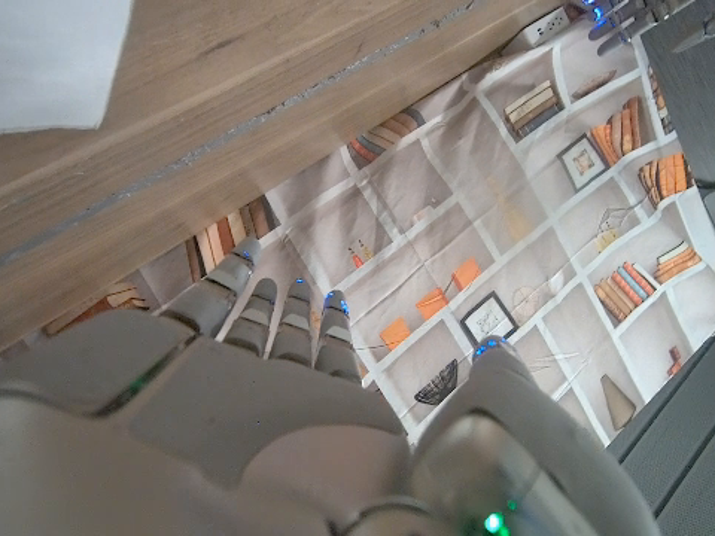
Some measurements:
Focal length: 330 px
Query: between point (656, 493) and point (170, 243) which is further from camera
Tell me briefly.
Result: Farther: point (656, 493)
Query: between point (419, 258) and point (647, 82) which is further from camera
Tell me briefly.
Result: Farther: point (647, 82)
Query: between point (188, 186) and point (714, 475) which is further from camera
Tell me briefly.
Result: Farther: point (714, 475)
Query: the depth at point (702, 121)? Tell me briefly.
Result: 61.7 inches from the camera.
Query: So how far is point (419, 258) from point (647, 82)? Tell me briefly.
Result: About 26.9 inches apart.
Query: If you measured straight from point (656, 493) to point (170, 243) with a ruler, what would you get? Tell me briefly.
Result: Somewhere around 71.1 inches.
